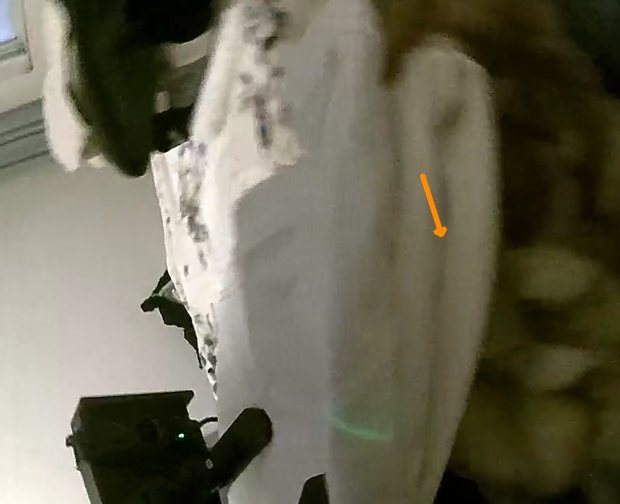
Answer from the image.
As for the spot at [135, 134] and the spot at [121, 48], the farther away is the spot at [135, 134].
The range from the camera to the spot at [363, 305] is 72 millimeters.
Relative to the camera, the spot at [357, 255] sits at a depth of 73 millimeters.
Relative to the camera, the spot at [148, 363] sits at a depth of 1411 millimeters.
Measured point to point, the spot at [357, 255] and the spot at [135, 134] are 240 millimeters apart.
